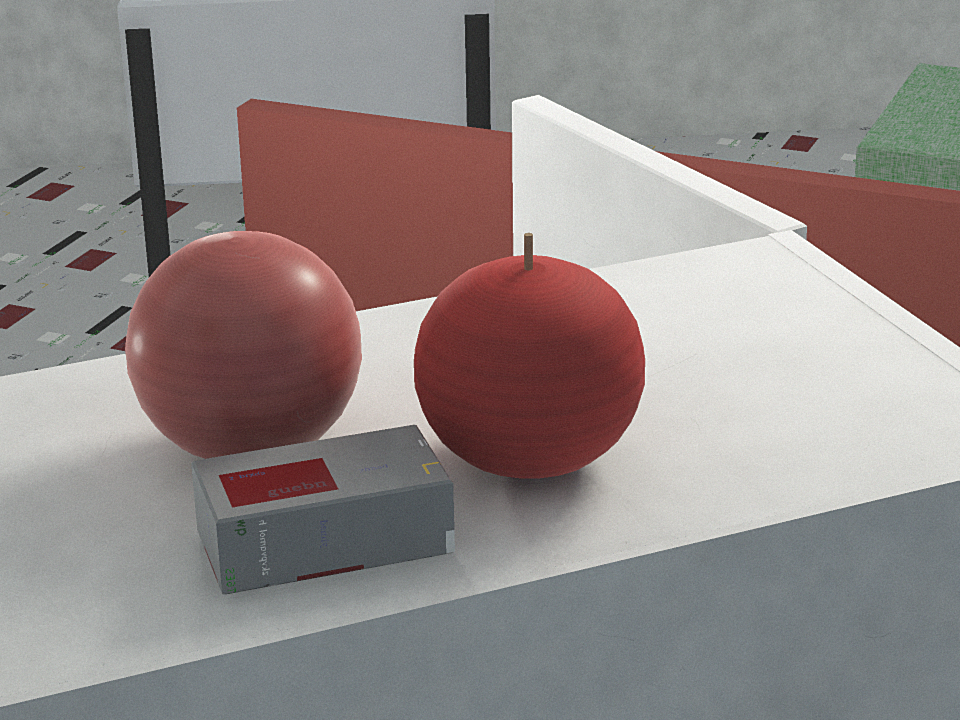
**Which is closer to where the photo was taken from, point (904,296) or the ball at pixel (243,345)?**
the ball at pixel (243,345)

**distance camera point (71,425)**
Roughly 0.614 metres from the viewpoint.

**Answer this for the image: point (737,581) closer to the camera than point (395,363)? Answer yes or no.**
yes

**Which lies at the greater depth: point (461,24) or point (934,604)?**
Point (461,24) is further away.

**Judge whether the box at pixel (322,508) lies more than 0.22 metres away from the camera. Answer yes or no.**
yes

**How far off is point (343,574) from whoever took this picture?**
It's roughly 0.537 metres from the lens.

